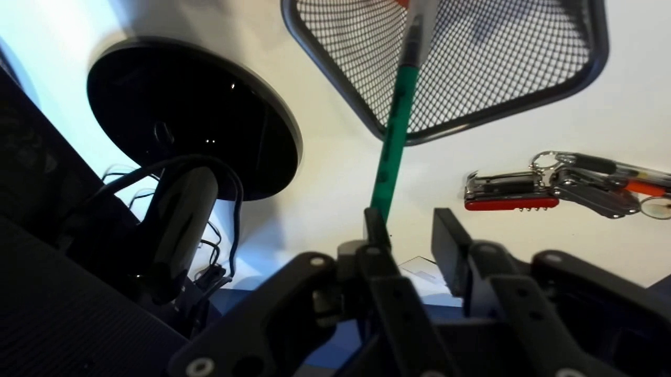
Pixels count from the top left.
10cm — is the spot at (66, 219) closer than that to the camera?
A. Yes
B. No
B
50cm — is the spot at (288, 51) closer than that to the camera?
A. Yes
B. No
A
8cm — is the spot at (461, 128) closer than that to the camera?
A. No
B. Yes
A
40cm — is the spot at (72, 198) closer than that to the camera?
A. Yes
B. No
A
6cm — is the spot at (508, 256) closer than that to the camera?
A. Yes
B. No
B
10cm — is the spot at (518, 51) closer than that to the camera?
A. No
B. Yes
A
